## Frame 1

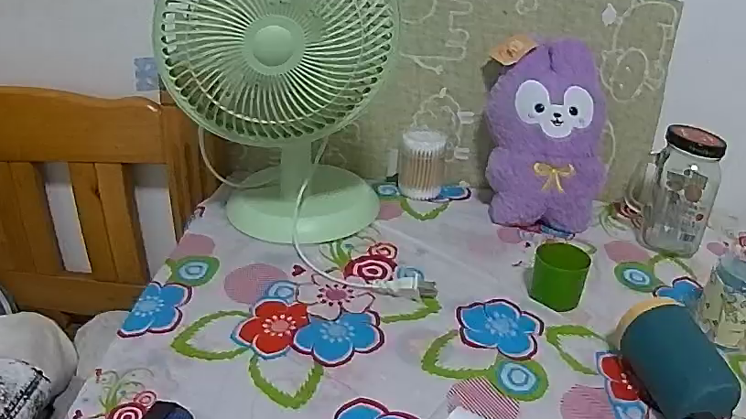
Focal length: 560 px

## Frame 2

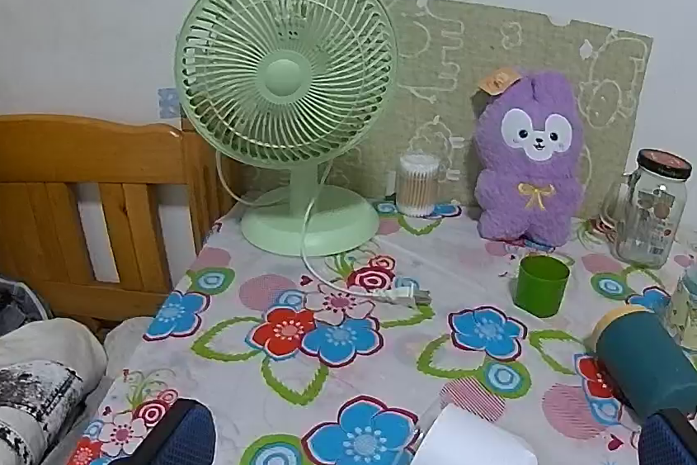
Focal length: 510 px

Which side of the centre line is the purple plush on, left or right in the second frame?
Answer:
Right.
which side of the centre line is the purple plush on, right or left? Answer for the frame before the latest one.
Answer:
Right.
